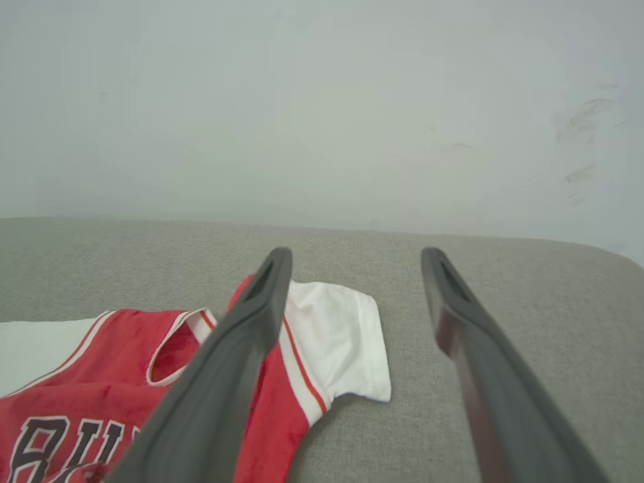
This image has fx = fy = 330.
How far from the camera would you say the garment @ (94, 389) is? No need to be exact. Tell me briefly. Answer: The distance between the lens and the garment @ (94, 389) is 9 in.
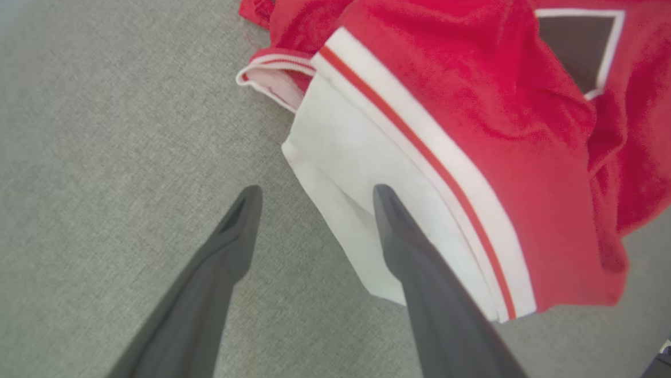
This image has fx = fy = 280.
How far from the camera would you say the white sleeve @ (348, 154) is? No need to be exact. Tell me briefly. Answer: The distance between the lens and the white sleeve @ (348, 154) is 5 in.
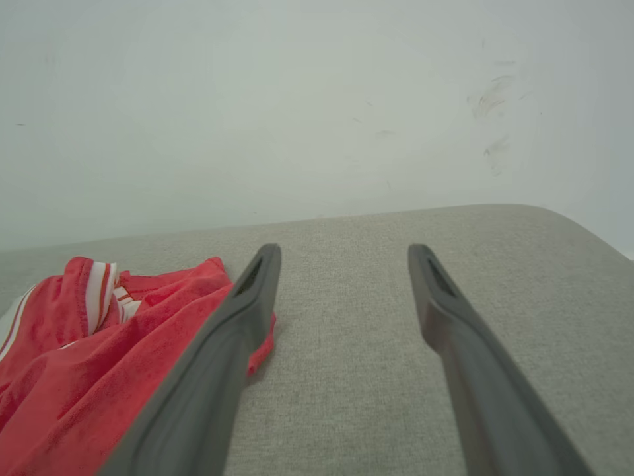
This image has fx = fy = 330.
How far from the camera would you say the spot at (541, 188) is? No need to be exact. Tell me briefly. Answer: The distance between the lens and the spot at (541, 188) is 24 in.
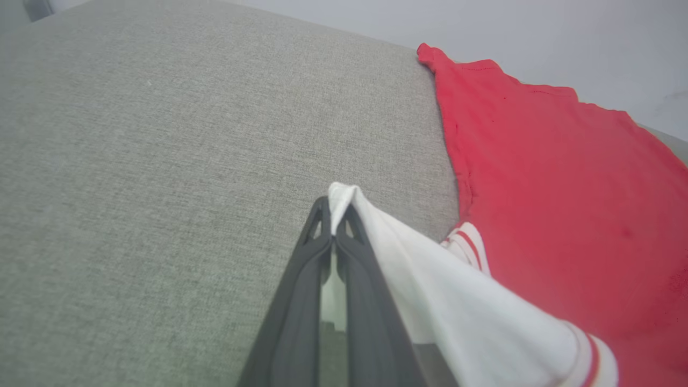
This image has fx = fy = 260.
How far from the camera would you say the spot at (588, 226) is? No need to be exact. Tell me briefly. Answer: The distance between the lens and the spot at (588, 226) is 8 in.
